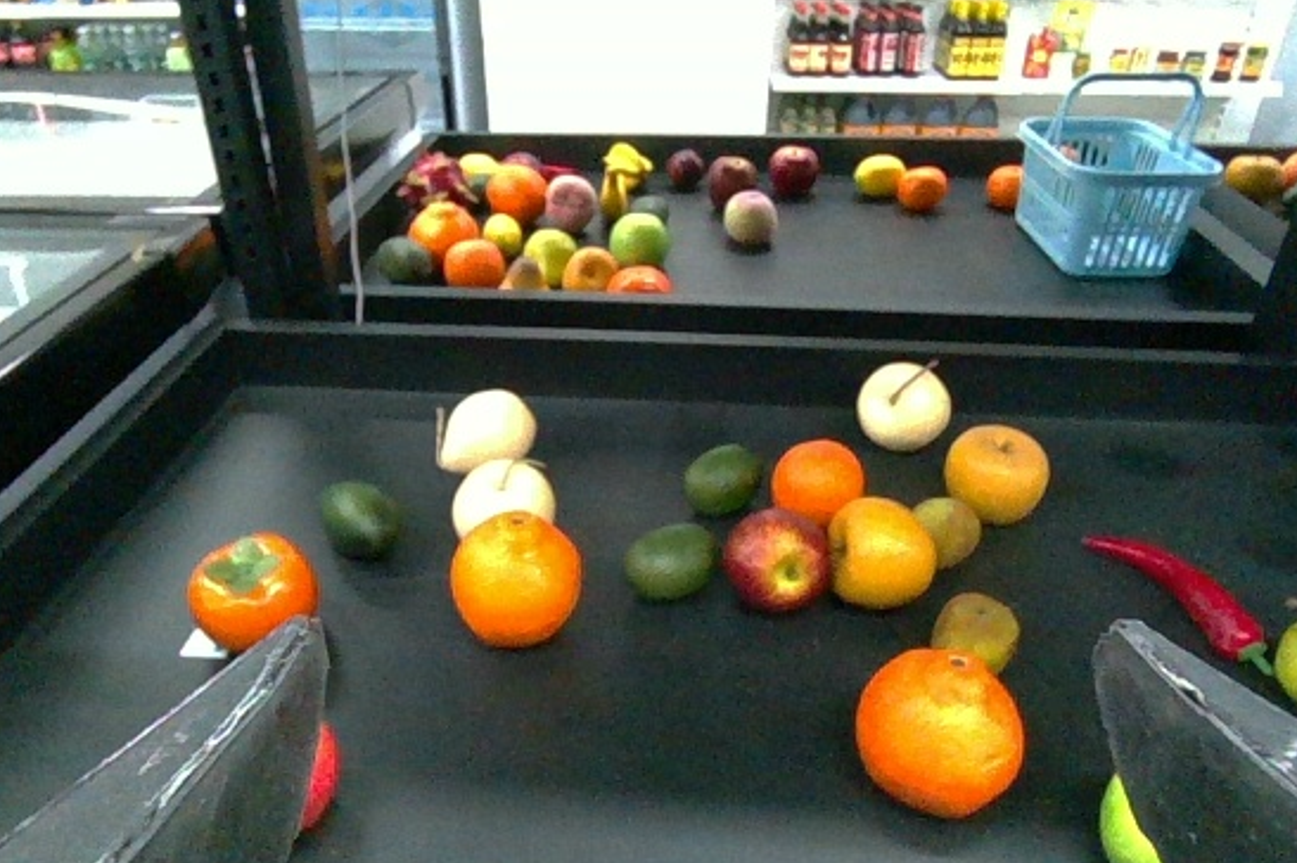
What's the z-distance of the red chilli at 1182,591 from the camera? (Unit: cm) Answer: 73.3 cm
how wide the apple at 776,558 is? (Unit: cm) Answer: 7.8 cm
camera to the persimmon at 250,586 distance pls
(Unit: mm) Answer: 678 mm
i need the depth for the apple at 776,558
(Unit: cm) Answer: 71.1 cm
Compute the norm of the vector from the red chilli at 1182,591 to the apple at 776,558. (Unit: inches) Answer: 12.7 in
